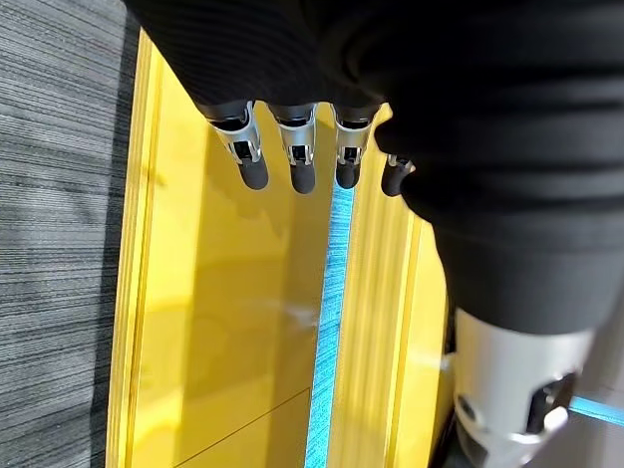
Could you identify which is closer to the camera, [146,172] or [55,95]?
[146,172]

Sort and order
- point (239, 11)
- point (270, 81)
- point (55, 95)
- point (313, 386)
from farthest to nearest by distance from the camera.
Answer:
point (313, 386), point (55, 95), point (270, 81), point (239, 11)

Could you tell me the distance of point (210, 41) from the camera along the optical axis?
76mm

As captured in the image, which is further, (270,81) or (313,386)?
(313,386)

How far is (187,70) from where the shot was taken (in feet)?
0.290

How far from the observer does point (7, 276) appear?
0.388 metres

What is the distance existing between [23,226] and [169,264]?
18.3 centimetres

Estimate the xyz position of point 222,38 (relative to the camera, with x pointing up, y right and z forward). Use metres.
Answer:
(0.045, -0.020, 0.075)

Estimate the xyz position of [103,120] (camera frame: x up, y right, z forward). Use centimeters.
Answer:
(16.1, -29.8, 46.4)

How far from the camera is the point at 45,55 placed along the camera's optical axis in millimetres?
411

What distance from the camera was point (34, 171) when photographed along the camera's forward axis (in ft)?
1.331

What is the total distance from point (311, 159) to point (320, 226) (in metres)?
0.515

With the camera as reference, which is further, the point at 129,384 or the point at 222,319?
the point at 222,319

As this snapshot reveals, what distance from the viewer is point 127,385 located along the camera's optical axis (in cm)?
37.8

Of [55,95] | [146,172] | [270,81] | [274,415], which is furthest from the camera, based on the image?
[274,415]

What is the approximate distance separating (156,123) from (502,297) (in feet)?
1.357

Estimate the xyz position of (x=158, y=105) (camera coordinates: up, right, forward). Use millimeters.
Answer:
(152, -180, 382)

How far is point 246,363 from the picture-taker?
21.15 inches

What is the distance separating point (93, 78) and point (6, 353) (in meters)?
0.380

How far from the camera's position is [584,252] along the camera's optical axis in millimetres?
52

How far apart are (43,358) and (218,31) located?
1.733ft

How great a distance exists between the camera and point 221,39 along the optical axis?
0.075 metres

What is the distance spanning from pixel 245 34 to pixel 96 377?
0.566 m
